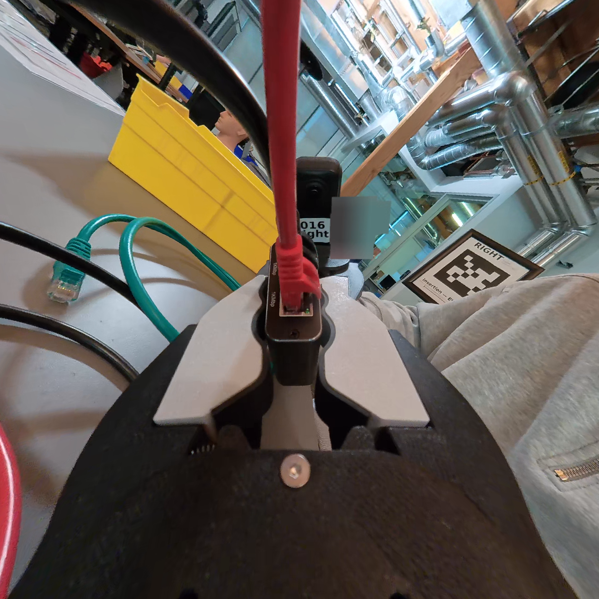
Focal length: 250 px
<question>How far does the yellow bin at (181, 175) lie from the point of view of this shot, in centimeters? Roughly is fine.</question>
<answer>32 centimetres</answer>
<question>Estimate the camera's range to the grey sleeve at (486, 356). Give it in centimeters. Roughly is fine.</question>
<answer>30 centimetres</answer>
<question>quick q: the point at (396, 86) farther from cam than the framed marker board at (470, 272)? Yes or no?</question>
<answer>yes</answer>
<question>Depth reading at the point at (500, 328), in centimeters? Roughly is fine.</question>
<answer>32 centimetres</answer>
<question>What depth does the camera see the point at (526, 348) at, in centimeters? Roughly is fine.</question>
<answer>28 centimetres</answer>
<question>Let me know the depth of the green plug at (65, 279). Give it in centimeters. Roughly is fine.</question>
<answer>14 centimetres</answer>
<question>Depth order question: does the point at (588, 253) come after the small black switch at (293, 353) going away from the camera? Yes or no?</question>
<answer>yes</answer>
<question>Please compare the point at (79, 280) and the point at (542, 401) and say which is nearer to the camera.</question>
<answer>the point at (79, 280)</answer>
